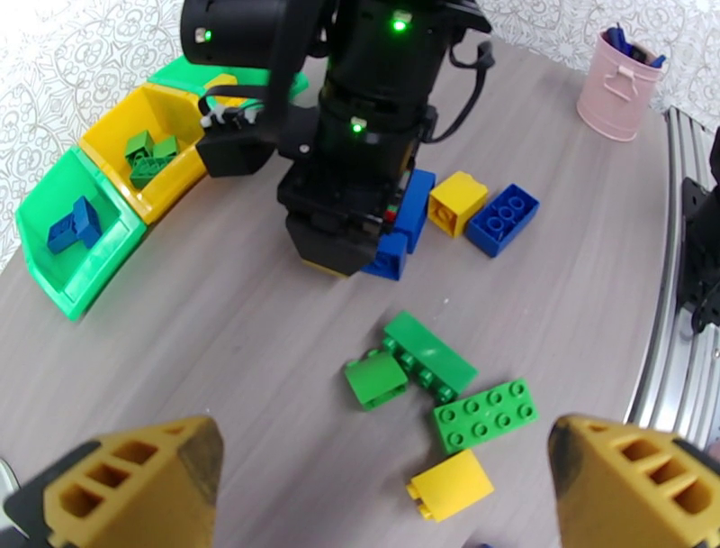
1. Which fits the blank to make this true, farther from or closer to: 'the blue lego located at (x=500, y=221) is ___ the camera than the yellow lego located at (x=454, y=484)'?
farther from
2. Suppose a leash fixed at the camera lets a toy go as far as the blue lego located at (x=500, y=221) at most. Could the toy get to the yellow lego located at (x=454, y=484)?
yes
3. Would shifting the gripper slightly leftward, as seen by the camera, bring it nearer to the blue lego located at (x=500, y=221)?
no
